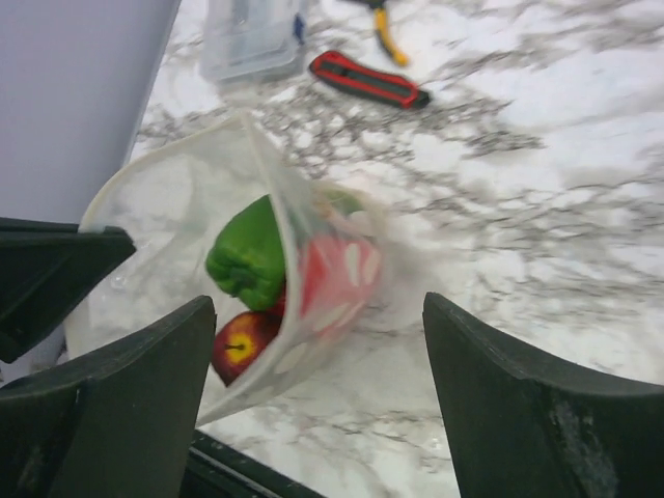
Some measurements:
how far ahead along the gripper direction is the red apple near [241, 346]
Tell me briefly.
To be level with the red apple near [241, 346], the gripper must still advance 7 cm.

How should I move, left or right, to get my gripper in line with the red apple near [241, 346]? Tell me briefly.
Relative to the gripper, the red apple near [241, 346] is on the left.

